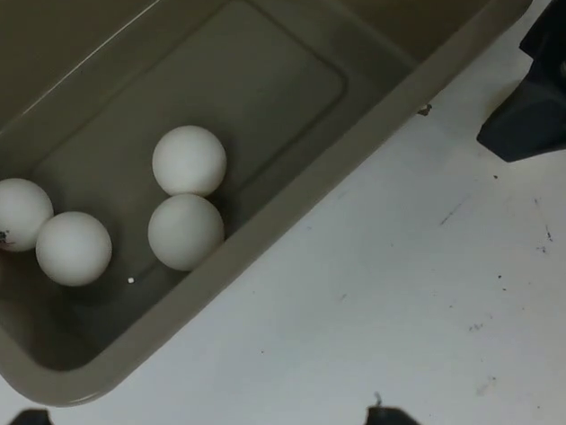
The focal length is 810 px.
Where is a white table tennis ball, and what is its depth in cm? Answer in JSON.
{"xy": [190, 152], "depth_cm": 42.4}
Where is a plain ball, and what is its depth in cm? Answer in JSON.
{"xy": [75, 246], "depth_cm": 41.4}
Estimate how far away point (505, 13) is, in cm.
35.3
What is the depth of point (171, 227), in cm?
41.3
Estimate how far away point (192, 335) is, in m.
0.429
